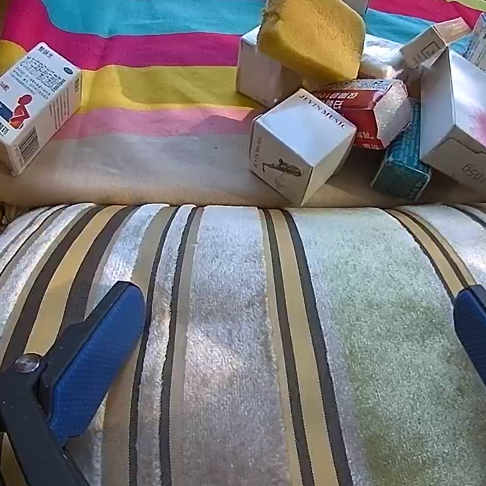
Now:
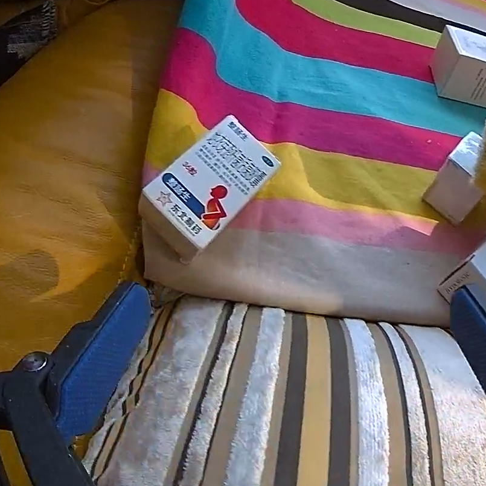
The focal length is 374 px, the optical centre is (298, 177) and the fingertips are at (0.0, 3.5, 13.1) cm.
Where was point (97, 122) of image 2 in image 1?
out of view
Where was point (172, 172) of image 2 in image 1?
out of view
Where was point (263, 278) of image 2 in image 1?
[76, 176]
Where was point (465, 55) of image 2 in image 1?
out of view
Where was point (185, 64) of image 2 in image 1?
[16, 16]
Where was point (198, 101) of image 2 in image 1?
[29, 44]
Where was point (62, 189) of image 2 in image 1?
out of view
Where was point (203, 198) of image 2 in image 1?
[12, 106]
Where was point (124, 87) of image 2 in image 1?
out of view
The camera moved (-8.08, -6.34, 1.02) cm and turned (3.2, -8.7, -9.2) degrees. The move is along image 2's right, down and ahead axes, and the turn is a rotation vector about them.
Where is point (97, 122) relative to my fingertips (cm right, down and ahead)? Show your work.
Same point in image 1: out of view, so can't triangulate
Depth by eye ≈ 21.5 cm
Right of the camera ≈ -13.0 cm
Down from the camera ≈ -3.6 cm
From the fingertips = (right, down, depth) - fingertips = (-13.0, -3.6, 21.5) - (0.0, 3.5, 13.1) = (-13.0, -7.1, 8.4) cm
Would closing now pinch that exact spot? no
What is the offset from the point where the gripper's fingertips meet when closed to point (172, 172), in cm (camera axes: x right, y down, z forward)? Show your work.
Same point in image 1: out of view, so can't triangulate
Depth by eye ≈ 17.3 cm
Right of the camera ≈ -6.1 cm
Down from the camera ≈ -0.2 cm
From the fingertips = (right, down, depth) - fingertips = (-6.1, -0.2, 17.3) - (0.0, 3.5, 13.1) = (-6.1, -3.7, 4.2) cm
Would closing now pinch that exact spot? no
